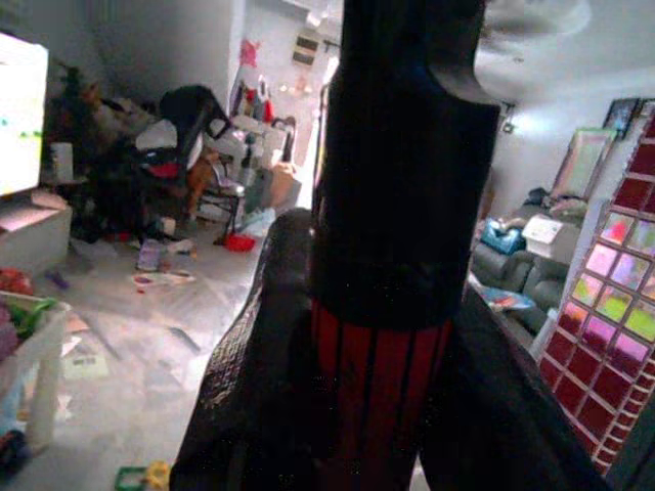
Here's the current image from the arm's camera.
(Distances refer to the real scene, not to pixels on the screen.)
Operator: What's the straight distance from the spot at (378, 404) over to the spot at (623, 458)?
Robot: About 0.654m.
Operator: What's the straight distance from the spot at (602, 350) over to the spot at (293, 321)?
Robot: About 0.661m.
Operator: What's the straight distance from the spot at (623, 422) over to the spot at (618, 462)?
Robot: About 0.055m.
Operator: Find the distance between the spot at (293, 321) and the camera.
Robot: About 0.064m.
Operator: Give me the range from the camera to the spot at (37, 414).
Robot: About 1.055m.
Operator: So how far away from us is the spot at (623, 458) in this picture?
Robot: About 0.538m.
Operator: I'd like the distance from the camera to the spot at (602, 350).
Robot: About 0.584m.
